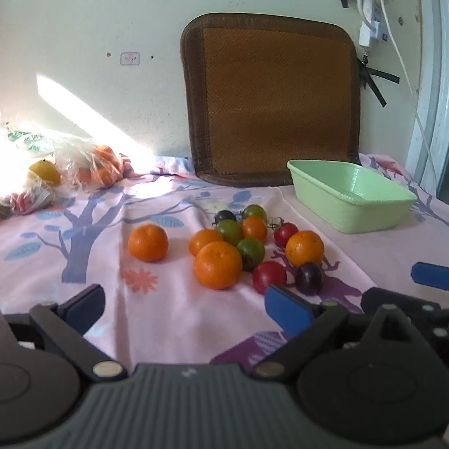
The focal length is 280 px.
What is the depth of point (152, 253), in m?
0.25
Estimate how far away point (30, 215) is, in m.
0.34
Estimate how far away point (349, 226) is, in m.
0.30
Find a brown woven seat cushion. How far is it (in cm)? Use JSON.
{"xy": [273, 85], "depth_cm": 45.8}
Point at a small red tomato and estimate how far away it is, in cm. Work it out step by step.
Position in the image: (269, 273)
Opposite edges: (252, 282), (285, 268)
Apparent size = sqrt((285 - 252)**2 + (282 - 268)**2) = 36 px
Real size ~ 3.0 cm
Depth = focal length * real size / apparent size = 280 * 3.0 / 36 = 23.3 cm
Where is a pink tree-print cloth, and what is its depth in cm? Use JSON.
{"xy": [160, 317], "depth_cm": 20.1}
